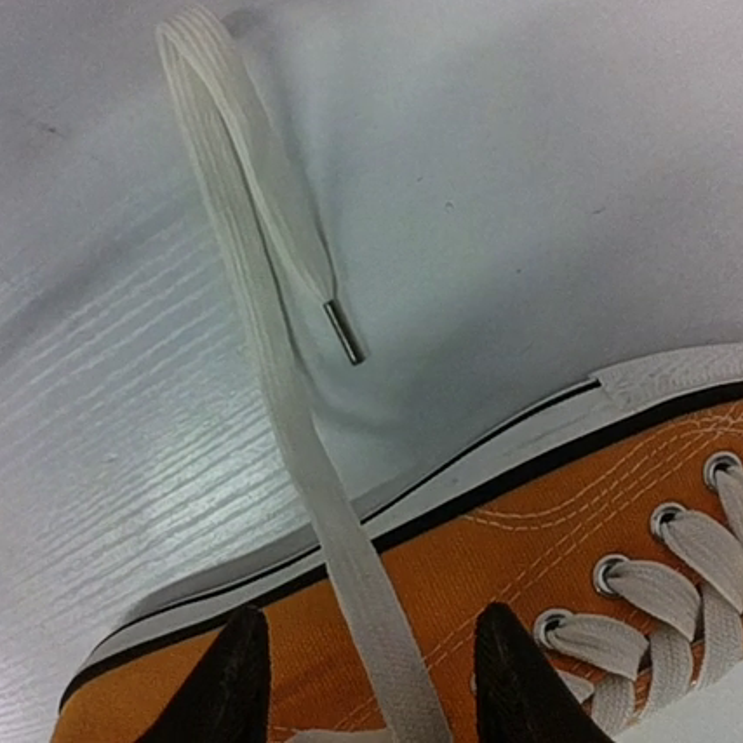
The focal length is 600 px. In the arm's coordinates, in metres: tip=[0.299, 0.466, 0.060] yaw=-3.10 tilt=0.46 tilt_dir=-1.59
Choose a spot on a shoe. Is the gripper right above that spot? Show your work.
Shoe: pixel (674, 508)
Going straight down, the gripper lands at: (381, 574)
Gap right in the image ≈ 0.064 m
Gap up in the image ≈ 0.011 m
Image right, in the arm's axes = (cos(yaw), sin(yaw)) = (cos(-3.10), sin(-3.10)) = (-0.999, -0.042)
Image up, in the arm's axes = (-sin(yaw), cos(yaw)) = (0.042, -0.999)
Move = gap right * image right + gap up * image up = 0.064 * (-0.999, -0.042) + 0.011 * (0.042, -0.999) = (-0.063, -0.014) m
New position = tip + move = (0.299, 0.466) + (-0.063, -0.014) = (0.236, 0.452) m
Distance to move = sqrt((-0.063)^2 + (-0.014)^2) = 0.065 m
Lined up (within 0.02 m)? 0.065 >= 0.02, so no
